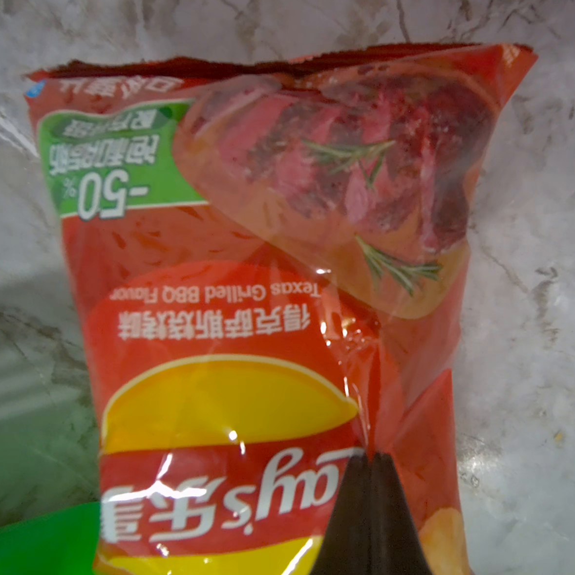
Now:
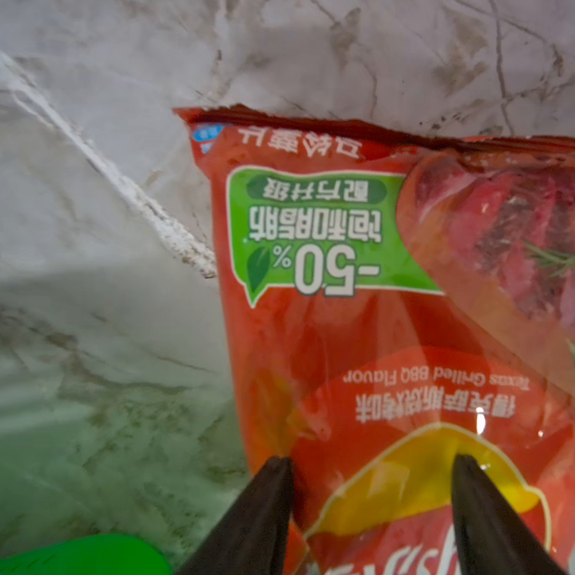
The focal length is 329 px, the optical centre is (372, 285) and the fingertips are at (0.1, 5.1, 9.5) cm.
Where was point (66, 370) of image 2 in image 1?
[55, 358]
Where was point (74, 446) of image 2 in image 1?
[69, 424]
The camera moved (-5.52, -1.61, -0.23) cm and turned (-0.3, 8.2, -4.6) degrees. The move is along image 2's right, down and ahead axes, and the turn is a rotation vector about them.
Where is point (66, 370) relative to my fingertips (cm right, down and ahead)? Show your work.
Same point in image 1: (55, 358)
Lens distortion: small
Without the rotation = (55, 358) rotated by (0.3, -8.2, 4.6) degrees = (-57, 337)
Disparity in x = -57 − 66 = -123 px
Pixels from centre = -57 − 372 = -429 px
Depth = (focal length × move right − pixels from centre × move ahead) ÷ disparity = (329 × (-5.52) − (-429) × (-0.23)) ÷ (-123) = (-1816.08 − 98.67) ÷ (-123) = -1914.75 ÷ (-123) = 15.6 cm
Right of the camera ≈ -14.5 cm
Down from the camera ≈ 3.8 cm
From the fingertips = (right, down, depth) − fingertips = (-14.5, 3.8, 15.6) − (0.1, 5.1, 9.5) = (-14.6, -1.3, 6.1) cm
Between the fingers? no
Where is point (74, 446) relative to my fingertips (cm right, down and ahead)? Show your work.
Same point in image 1: (69, 424)
Lens distortion: small
Without the rotation = (69, 424) rotated by (0.3, -8.2, 4.6) degrees = (-44, 414)
Disparity in x = -44 − 74 = -118 px
Pixels from centre = -44 − 372 = -416 px
Depth = (focal length × move right − pixels from centre × move ahead) ÷ disparity = (329 × (-5.52) − (-416) × (-0.23)) ÷ (-118) = (-1816.08 − 95.68) ÷ (-118) = -1911.76 ÷ (-118) = 16.2 cm
Right of the camera ≈ -14.7 cm
Down from the camera ≈ 7.5 cm
From the fingertips = (right, down, depth) − fingertips = (-14.7, 7.5, 16.2) − (0.1, 5.1, 9.5) = (-14.8, 2.4, 6.7) cm
Between the fingers? no
